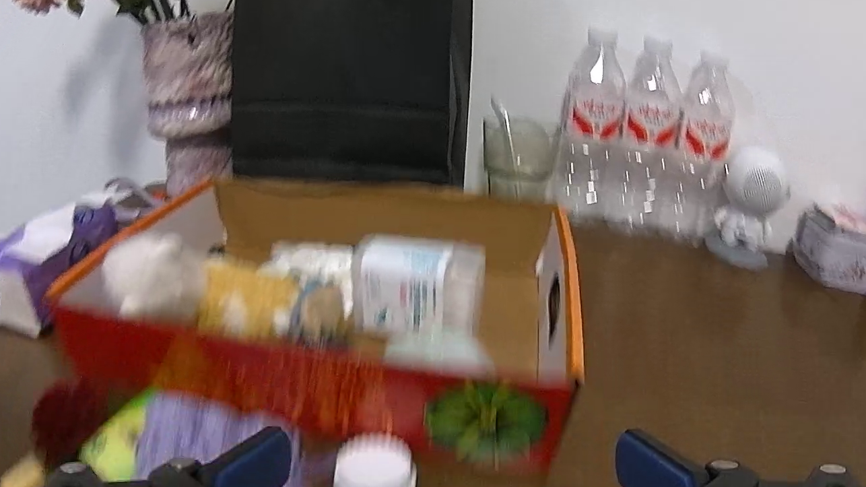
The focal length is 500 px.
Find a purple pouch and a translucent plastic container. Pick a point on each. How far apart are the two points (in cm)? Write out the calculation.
Purple pouch: pixel (24, 285), depth ≈ 29.7 cm
Translucent plastic container: pixel (410, 285), depth ≈ 32.0 cm
Gap in the image plane ≈ 32.4 cm
Depth gap = 32.0 − 29.7 = 2.3 cm
Distance = √(gap in the image plane² + depth gap²) = √(32.4² + 2.3²) = 32.5 cm
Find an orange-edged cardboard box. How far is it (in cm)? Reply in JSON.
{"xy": [504, 422], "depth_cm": 23.6}
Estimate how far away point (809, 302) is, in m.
0.45
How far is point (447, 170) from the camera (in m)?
0.49
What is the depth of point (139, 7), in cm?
42.5
